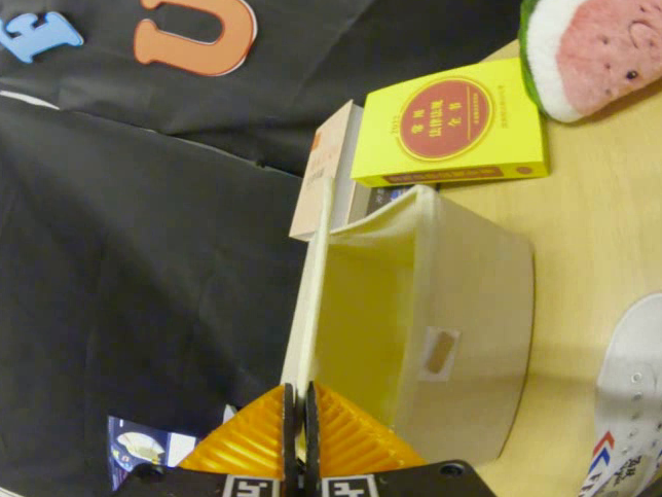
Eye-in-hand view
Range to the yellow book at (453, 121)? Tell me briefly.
Somewhere near 35.4 cm.
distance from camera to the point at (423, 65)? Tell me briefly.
Somewhere near 52.7 cm.
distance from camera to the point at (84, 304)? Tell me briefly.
I'd estimate 82.9 cm.
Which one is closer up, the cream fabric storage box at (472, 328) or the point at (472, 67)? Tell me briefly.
I'd say the cream fabric storage box at (472, 328).
